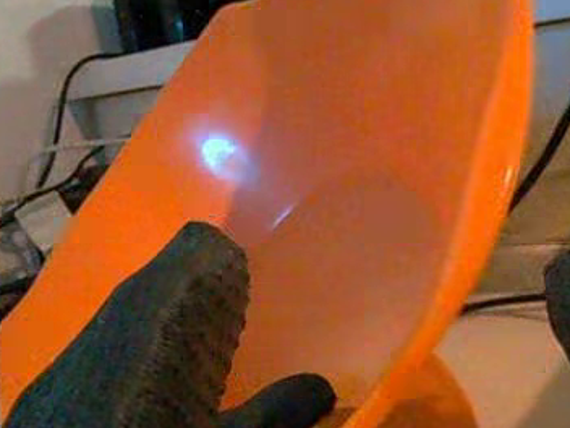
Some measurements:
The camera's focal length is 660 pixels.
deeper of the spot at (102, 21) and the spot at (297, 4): the spot at (102, 21)
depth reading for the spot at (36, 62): 75cm
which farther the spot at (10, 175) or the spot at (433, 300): the spot at (10, 175)
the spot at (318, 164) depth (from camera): 26cm
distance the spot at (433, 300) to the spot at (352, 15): 14cm
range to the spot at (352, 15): 24cm
